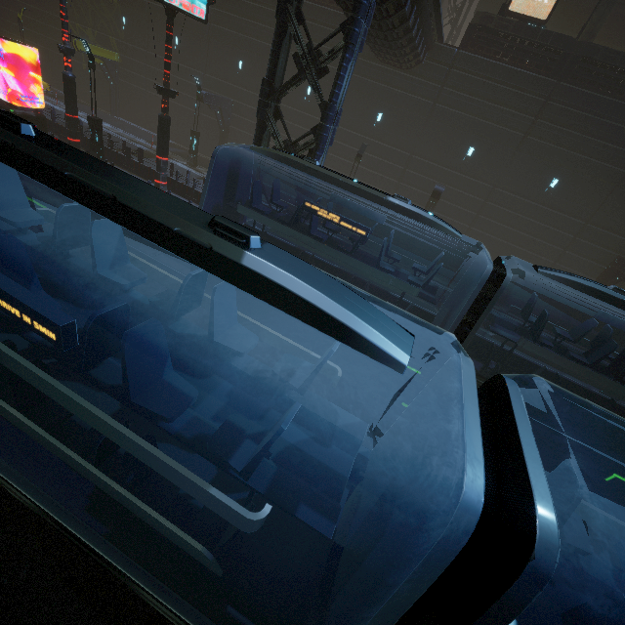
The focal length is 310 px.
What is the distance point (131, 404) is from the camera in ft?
10.6

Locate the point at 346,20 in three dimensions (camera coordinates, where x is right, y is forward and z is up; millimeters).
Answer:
(1060, 9836, 9175)

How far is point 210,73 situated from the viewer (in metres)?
25.4

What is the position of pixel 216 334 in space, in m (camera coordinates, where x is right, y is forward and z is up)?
(-1.22, 3.95, -0.28)

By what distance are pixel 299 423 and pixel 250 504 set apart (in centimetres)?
107

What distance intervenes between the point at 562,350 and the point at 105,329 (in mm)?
10558

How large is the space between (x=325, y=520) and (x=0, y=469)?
3.96 metres

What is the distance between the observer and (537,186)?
66.2ft

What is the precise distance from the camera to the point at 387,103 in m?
21.5

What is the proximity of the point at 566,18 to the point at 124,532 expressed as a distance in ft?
127

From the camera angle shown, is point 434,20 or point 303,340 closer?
point 303,340

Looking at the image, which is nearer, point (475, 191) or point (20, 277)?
point (20, 277)

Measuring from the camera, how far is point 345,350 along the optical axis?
932 centimetres

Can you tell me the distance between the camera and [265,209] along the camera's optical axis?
363 inches

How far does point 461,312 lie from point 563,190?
18803 mm

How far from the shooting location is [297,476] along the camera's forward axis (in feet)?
11.0

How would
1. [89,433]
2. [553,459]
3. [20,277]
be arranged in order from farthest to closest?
[553,459] > [89,433] > [20,277]

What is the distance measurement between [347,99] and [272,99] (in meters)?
13.2

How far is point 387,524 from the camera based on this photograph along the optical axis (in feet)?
9.25

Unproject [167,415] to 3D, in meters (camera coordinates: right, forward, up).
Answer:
(-1.36, 2.92, -0.96)

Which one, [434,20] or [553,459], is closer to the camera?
[553,459]

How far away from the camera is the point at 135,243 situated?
12.9 metres

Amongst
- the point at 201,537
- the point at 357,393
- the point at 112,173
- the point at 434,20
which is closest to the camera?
the point at 112,173
